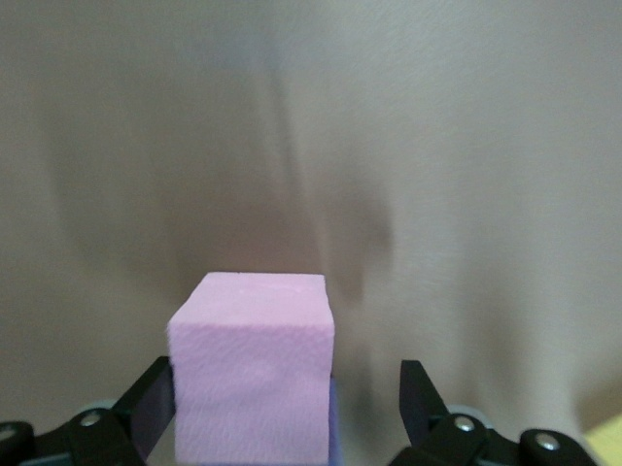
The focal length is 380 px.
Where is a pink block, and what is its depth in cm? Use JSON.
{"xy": [251, 335], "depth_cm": 13.6}
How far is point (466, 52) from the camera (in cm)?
16.9
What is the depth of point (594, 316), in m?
0.194
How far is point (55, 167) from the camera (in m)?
0.184
